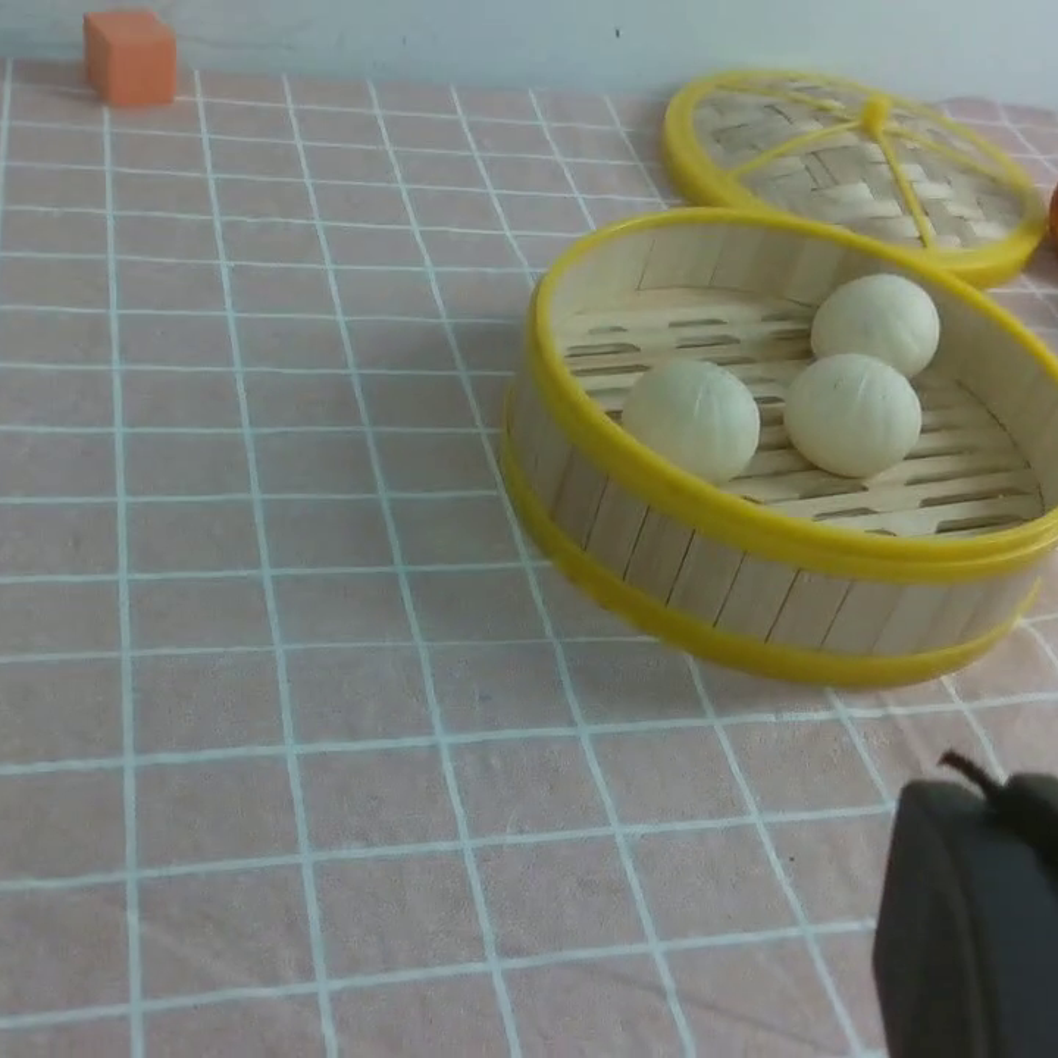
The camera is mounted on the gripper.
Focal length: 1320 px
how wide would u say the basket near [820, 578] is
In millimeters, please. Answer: 192 millimeters
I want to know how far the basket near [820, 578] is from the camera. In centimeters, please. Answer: 42.8 centimeters
